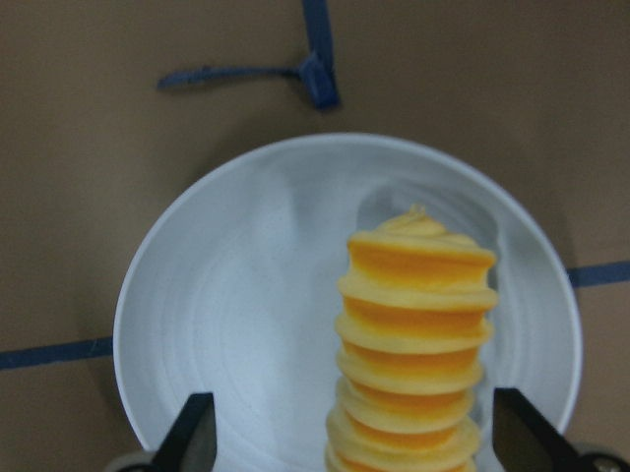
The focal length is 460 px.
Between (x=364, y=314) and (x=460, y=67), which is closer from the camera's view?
(x=364, y=314)

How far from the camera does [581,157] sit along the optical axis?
0.634ft

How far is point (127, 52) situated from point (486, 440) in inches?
9.48

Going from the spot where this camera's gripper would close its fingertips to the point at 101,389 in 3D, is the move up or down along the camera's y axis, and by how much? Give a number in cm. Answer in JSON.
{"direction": "down", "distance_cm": 2.3}

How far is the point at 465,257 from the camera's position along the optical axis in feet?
0.530

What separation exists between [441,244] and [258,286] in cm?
9.2

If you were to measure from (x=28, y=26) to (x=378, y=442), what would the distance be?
224mm

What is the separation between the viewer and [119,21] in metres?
0.192

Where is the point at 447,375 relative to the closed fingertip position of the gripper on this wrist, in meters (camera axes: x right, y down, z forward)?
(0.035, -0.008, 0.003)

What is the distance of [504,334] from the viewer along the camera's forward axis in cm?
21.4

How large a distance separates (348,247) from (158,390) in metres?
0.119

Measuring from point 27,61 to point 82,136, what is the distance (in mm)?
39

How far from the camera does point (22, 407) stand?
24.6 centimetres

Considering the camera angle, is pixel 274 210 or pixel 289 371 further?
pixel 289 371

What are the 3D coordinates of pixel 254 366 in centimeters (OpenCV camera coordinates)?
(-3.1, 6.4, 22.5)

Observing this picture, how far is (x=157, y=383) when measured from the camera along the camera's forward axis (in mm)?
216

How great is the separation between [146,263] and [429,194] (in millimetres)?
123

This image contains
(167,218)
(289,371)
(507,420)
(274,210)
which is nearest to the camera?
(507,420)

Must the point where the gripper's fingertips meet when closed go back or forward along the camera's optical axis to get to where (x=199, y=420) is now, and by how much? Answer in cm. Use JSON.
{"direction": "back", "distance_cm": 3.3}

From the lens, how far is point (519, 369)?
0.695 feet

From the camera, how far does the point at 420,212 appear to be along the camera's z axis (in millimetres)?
188

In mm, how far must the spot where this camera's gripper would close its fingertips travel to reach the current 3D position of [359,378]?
9

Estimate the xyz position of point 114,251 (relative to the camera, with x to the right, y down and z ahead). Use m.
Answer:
(-0.097, 0.007, 0.220)

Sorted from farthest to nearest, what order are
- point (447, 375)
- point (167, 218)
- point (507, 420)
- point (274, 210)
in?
point (274, 210), point (167, 218), point (447, 375), point (507, 420)

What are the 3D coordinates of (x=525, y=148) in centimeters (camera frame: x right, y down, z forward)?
(8.8, -3.7, 19.4)

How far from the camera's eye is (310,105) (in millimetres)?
196

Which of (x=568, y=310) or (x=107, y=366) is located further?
(x=107, y=366)
